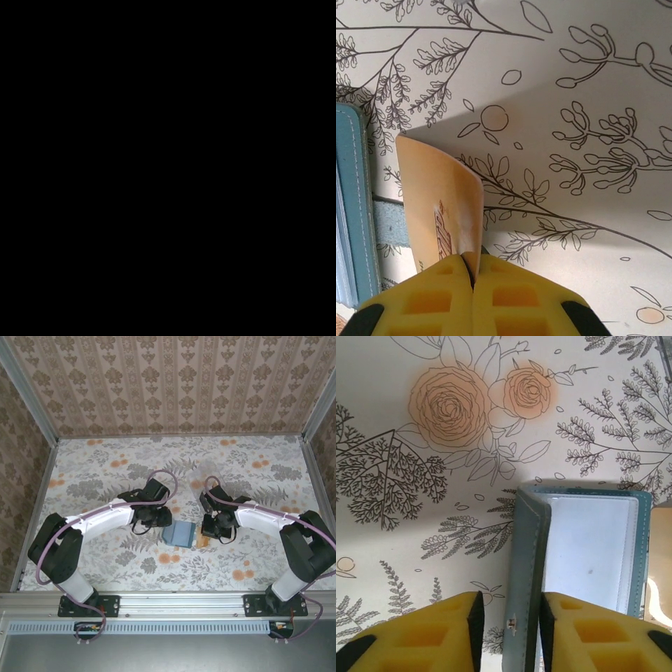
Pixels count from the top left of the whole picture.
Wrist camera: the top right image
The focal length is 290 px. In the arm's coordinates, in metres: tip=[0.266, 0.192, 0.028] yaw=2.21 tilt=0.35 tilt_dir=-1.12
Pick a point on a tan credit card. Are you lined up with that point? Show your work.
Tan credit card: at (441, 197)
Going straight down, the gripper lands at: (488, 235)
Offset right in the picture ≈ -0.014 m
Offset up in the picture ≈ 0.019 m
Picture right, in the arm's axes = (cos(yaw), sin(yaw)) = (cos(2.21), sin(2.21)) = (-0.597, 0.803)
Picture up, in the arm's axes = (-sin(yaw), cos(yaw)) = (-0.803, -0.597)
Move = offset right × picture right + offset up × picture up = -0.014 × (-0.597, 0.803) + 0.019 × (-0.803, -0.597) = (-0.007, -0.023) m
Target = tip + move = (0.266, 0.192) + (-0.007, -0.023) = (0.259, 0.169) m
Length of the move = √((-0.007)² + (-0.023)²) = 0.024 m
Lined up (within 0.02 m)? 0.024 ≥ 0.02, so no
